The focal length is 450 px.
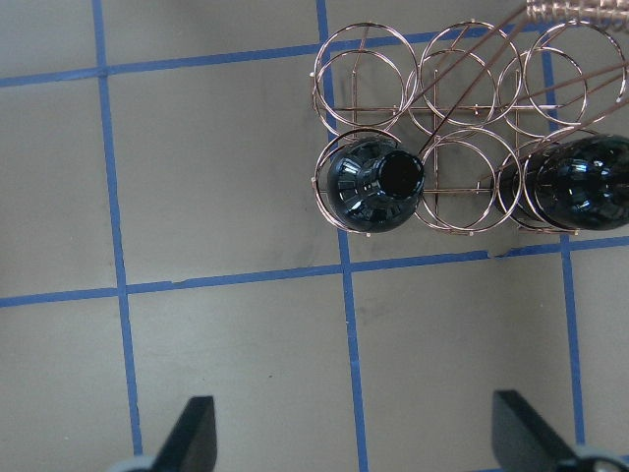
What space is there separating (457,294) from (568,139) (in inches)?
8.09

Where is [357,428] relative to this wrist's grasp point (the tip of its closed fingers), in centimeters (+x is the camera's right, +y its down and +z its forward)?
(2.9, 15.3, 33.5)

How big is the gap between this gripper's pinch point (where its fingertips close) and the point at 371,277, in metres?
0.335

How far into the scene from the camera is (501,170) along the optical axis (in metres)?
0.434

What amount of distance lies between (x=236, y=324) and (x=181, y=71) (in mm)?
281

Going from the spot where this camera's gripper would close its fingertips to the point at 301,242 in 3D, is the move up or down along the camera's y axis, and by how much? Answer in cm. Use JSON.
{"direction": "up", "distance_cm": 5.0}

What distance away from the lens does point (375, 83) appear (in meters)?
0.490

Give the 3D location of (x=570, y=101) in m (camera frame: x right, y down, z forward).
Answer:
(0.267, -0.140, 0.484)

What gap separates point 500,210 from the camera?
0.478 metres

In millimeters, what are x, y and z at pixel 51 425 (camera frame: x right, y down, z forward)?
(-297, 212, 498)

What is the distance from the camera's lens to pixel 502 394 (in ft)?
0.463

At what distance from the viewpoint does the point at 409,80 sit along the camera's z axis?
18.98 inches

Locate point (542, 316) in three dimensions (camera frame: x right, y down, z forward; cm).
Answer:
(24.0, 9.0, 49.1)

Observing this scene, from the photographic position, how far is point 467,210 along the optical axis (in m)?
0.490

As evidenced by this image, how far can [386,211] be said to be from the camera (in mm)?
328

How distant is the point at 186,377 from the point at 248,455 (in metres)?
0.110

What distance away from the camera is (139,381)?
0.496 meters

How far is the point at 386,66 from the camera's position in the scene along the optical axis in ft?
1.606

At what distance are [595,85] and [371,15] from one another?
25.4 cm

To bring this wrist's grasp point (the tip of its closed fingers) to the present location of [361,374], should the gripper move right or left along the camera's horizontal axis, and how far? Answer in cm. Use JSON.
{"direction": "right", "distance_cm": 3.3}

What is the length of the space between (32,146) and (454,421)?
1.799 feet

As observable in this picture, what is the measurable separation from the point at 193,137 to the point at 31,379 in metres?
0.320
